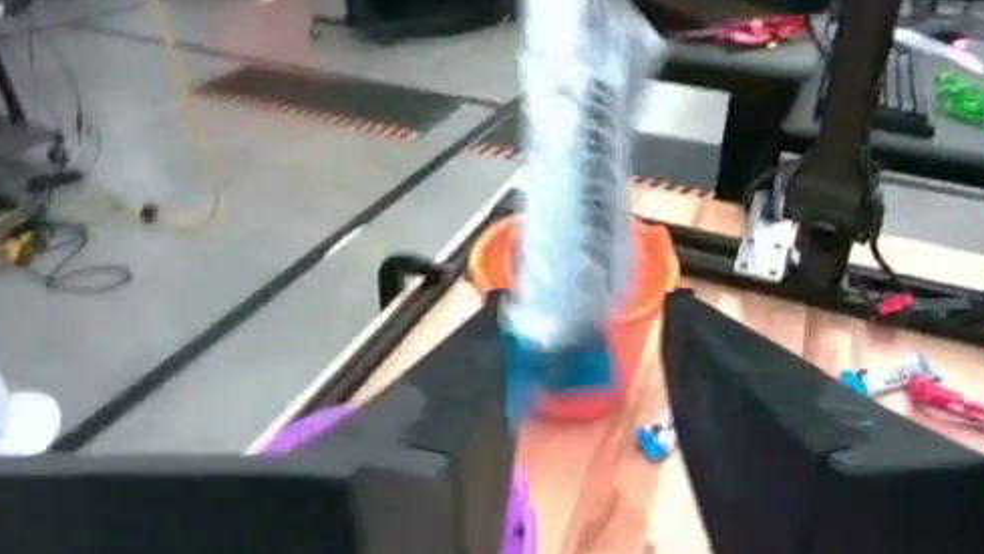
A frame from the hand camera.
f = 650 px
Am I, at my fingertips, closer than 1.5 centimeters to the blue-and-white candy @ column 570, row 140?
No.

